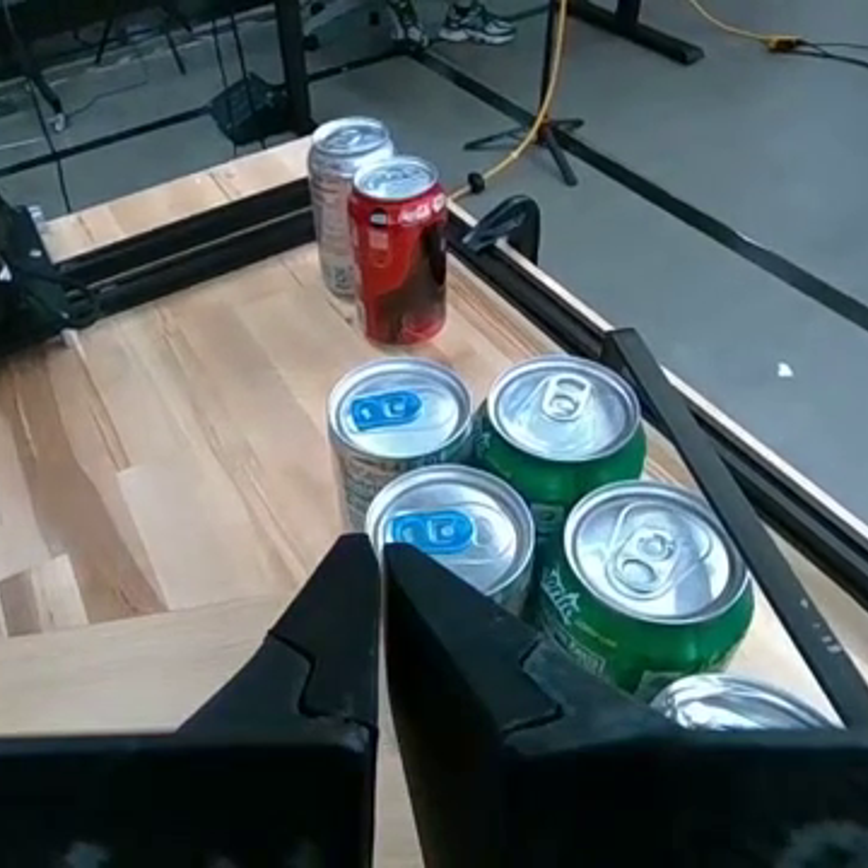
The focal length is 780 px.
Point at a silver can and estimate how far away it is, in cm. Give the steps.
Position in the image: (350, 141)
Edge pixels: (320, 269), (360, 118)
Apparent size = √((360 - 320)² + (269 - 118)²) = 156 px
True size ≈ 11.6 cm
Depth = focal length · true size / apparent size = 780 · 11.6 / 156 = 58.0 cm
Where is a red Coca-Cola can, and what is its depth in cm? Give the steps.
Position in the image: (399, 196)
Edge pixels: (397, 157), (397, 343)
Apparent size = 343 - 157 = 186 px
True size ≈ 12.8 cm
Depth = focal length · true size / apparent size = 780 · 12.8 / 186 = 53.7 cm
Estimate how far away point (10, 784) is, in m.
0.03
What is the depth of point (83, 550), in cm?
47.9
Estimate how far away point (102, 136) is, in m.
2.96
